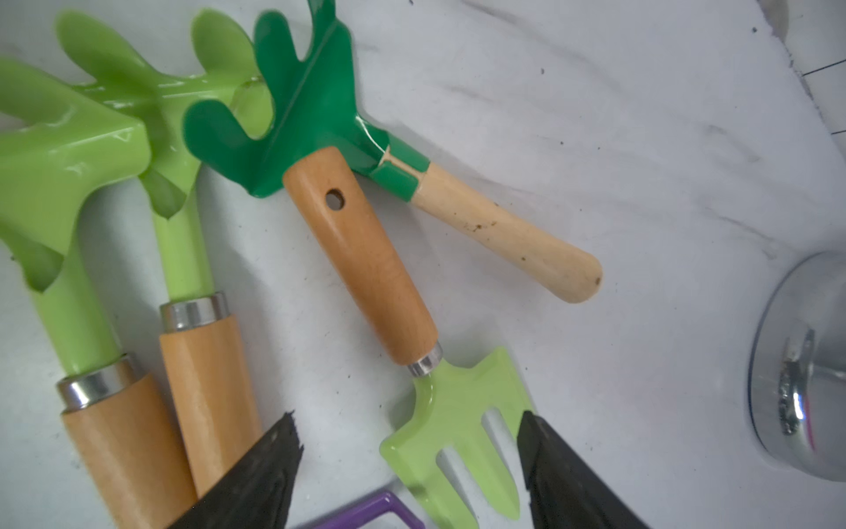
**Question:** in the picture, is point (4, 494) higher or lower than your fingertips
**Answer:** In the picture, point (4, 494) appears lower than the fingertips.

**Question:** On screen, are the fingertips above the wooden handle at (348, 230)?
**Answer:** No.

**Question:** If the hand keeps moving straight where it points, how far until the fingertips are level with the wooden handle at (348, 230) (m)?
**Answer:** I'd say 0.034 m.

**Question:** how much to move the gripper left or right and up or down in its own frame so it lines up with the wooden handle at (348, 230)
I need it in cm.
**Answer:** It's 2.3 cm left and 5.2 cm up in the gripper's frame.

